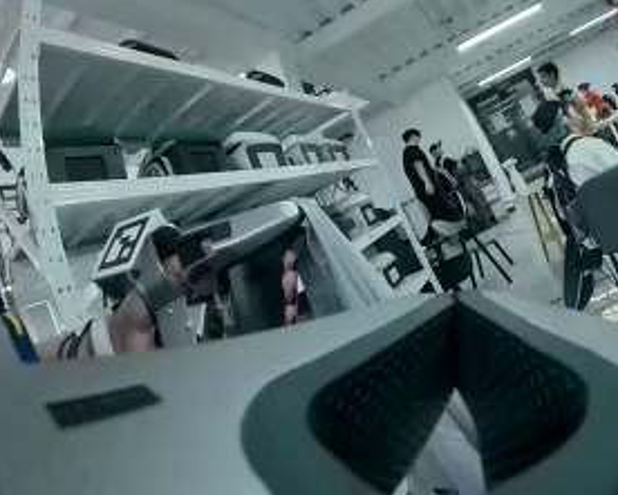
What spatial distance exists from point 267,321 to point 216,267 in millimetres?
67

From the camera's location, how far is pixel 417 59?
4.355 meters

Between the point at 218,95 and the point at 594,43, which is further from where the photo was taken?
the point at 594,43

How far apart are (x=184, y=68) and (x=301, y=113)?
1.033 meters

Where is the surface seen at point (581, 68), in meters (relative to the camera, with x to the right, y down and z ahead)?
(3.875, -2.486, 3.340)

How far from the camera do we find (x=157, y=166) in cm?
132.9

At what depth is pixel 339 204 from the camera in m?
2.213

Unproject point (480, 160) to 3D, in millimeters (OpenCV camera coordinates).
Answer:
(2489, -1218, 4496)

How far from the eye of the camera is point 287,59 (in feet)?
9.441

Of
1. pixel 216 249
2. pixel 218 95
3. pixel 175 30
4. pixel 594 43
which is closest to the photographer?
pixel 216 249

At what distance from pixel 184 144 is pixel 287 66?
76.58 inches

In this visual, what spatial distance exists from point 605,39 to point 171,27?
5615mm

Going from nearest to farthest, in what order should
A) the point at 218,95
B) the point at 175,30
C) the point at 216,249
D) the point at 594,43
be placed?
the point at 216,249
the point at 218,95
the point at 175,30
the point at 594,43

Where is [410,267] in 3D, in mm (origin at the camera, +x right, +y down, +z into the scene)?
(737, 173, 2546)

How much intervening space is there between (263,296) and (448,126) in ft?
16.854

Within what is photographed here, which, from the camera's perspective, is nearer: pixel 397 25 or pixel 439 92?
pixel 397 25

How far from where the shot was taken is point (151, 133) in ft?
5.584

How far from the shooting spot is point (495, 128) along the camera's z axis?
4.314 meters

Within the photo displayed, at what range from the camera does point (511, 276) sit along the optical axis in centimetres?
285.3

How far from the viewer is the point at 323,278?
33.4 cm

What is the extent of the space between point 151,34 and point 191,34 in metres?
0.315

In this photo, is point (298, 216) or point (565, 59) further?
point (565, 59)

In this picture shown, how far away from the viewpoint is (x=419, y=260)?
2.459 m
